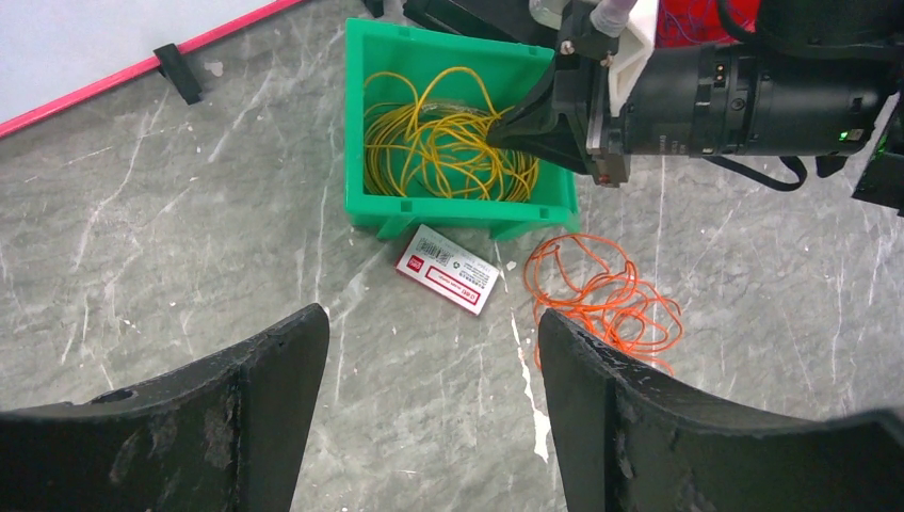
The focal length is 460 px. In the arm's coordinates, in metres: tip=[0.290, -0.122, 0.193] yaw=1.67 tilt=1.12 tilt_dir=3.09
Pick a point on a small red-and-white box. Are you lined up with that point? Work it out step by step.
Small red-and-white box: pixel (437, 264)
Spot straight below the gripper: (360, 335)
Error right in the picture ≈ 0.049 m
Error up in the picture ≈ 0.051 m
Picture right, in the arm's axes = (cos(yaw), sin(yaw)) = (cos(1.67), sin(1.67)) = (-0.099, 0.995)
Picture up, in the arm's axes = (-sin(yaw), cos(yaw)) = (-0.995, -0.099)
Move = error right * picture right + error up * picture up = 0.049 * (-0.099, 0.995) + 0.051 * (-0.995, -0.099) = (-0.056, 0.044) m
New position = tip + move = (0.290, -0.122) + (-0.056, 0.044) = (0.234, -0.078) m
Distance to move = sqrt((-0.056)^2 + 0.044^2) = 0.071 m
Lined up (within 0.02 m)? 0.071 >= 0.02, so no
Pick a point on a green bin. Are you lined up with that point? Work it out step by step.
Green bin: pixel (413, 52)
Spot straight below the gripper: (360, 335)
Error right in the picture ≈ 0.015 m
Error up in the picture ≈ 0.176 m
Picture right, in the arm's axes = (cos(yaw), sin(yaw)) = (cos(1.67), sin(1.67)) = (-0.099, 0.995)
Picture up, in the arm's axes = (-sin(yaw), cos(yaw)) = (-0.995, -0.099)
Move = error right * picture right + error up * picture up = 0.015 * (-0.099, 0.995) + 0.176 * (-0.995, -0.099) = (-0.177, -0.002) m
New position = tip + move = (0.290, -0.122) + (-0.177, -0.002) = (0.113, -0.124) m
Distance to move = sqrt((-0.177)^2 + (-0.002)^2) = 0.177 m
Lined up (within 0.02 m)? 0.177 >= 0.02, so no
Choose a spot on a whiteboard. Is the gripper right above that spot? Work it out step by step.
Whiteboard: pixel (80, 45)
Spot straight below the gripper: (360, 335)
Error right in the picture ≈ -0.176 m
Error up in the picture ≈ 0.160 m
Picture right, in the arm's axes = (cos(yaw), sin(yaw)) = (cos(1.67), sin(1.67)) = (-0.099, 0.995)
Picture up, in the arm's axes = (-sin(yaw), cos(yaw)) = (-0.995, -0.099)
Move = error right * picture right + error up * picture up = -0.176 * (-0.099, 0.995) + 0.160 * (-0.995, -0.099) = (-0.142, -0.191) m
New position = tip + move = (0.290, -0.122) + (-0.142, -0.191) = (0.148, -0.313) m
Distance to move = sqrt((-0.142)^2 + (-0.191)^2) = 0.238 m
Lined up (within 0.02 m)? 0.238 >= 0.02, so no
